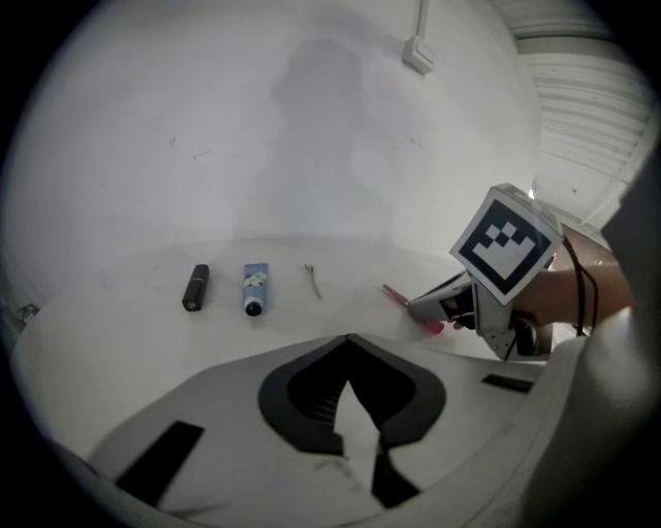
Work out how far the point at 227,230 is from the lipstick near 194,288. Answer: Approx. 0.183 metres
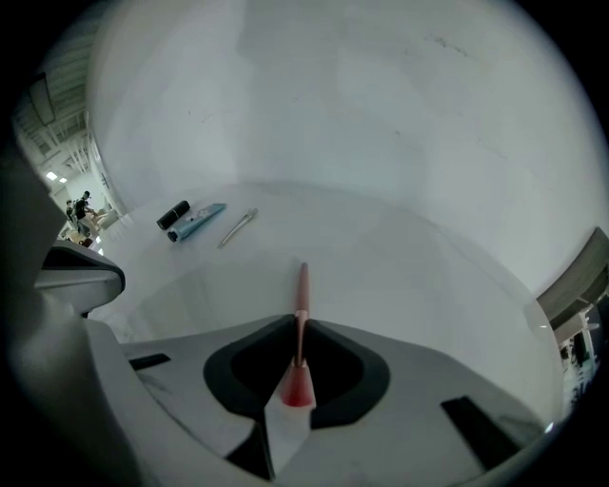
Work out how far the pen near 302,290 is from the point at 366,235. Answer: Approx. 0.114 metres
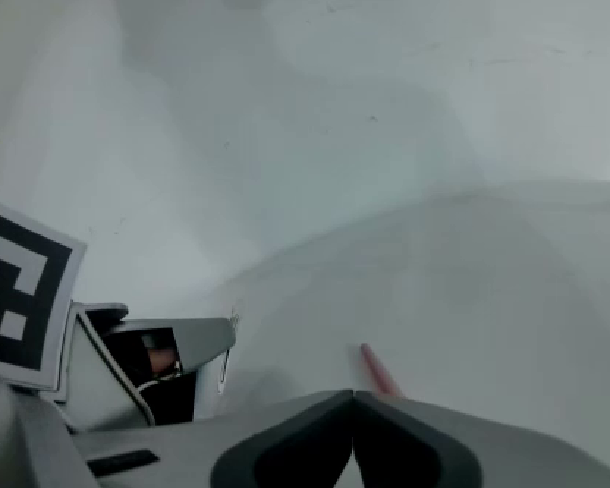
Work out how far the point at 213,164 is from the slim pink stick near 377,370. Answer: Approx. 0.303 metres
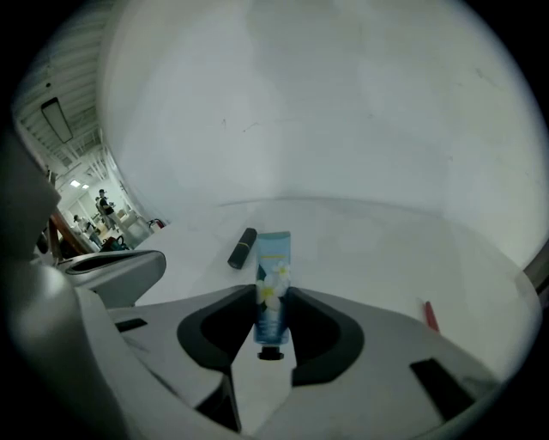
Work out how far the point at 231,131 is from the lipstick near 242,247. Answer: Approx. 0.274 metres
